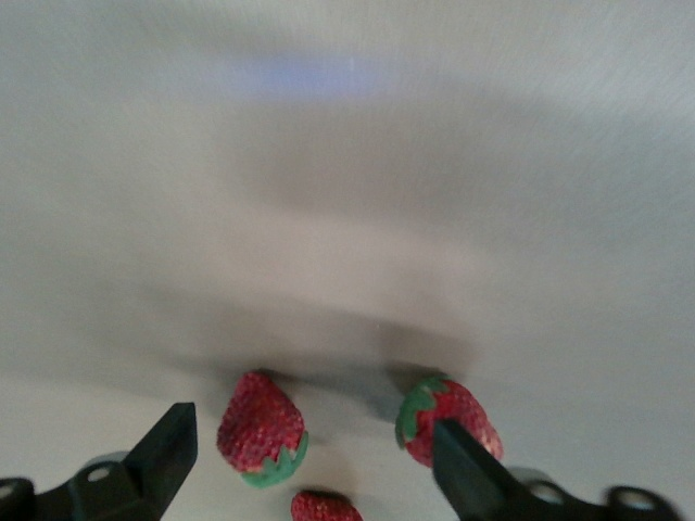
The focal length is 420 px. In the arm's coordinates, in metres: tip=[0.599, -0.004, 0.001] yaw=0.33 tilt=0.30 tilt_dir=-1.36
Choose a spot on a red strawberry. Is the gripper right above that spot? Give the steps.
Red strawberry: pixel (262, 434)
Going straight down, the gripper lands at: (323, 408)
Offset right in the image ~ -0.018 m
Offset up in the image ~ 0.012 m (measured parallel to the ground, though from here the point appears below the landing spot)
Image right, in the arm's axes = (cos(yaw), sin(yaw)) = (cos(0.33), sin(0.33)) = (0.946, 0.324)
Image up, in the arm's axes = (-sin(yaw), cos(yaw)) = (-0.324, 0.946)
Move = offset right * image right + offset up * image up = -0.018 * (0.946, 0.324) + 0.012 * (-0.324, 0.946) = (-0.021, 0.006) m
New position = tip + move = (0.599, -0.004) + (-0.021, 0.006) = (0.578, 0.002) m
Distance to move = sqrt((-0.021)**2 + 0.006**2) = 0.022 m
Lined up (within 0.02 m)? 0.022 >= 0.02, so no
